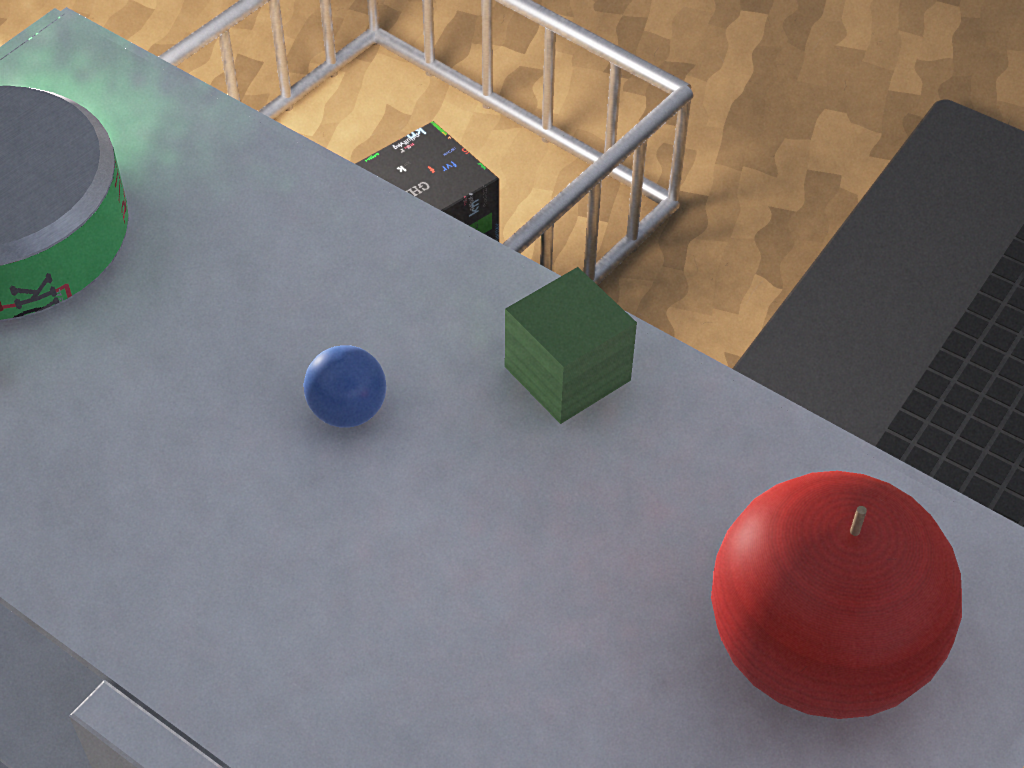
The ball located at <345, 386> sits 0.503 m from the camera.
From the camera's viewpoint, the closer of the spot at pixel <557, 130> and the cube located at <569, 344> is the cube located at <569, 344>.
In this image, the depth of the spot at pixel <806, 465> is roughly 0.514 m.
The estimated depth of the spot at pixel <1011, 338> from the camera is 1.027 m.
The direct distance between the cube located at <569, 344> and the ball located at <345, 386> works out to 0.070 m.
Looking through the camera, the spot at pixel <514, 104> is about 1.156 m away.
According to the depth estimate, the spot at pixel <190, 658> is 0.471 m from the camera.
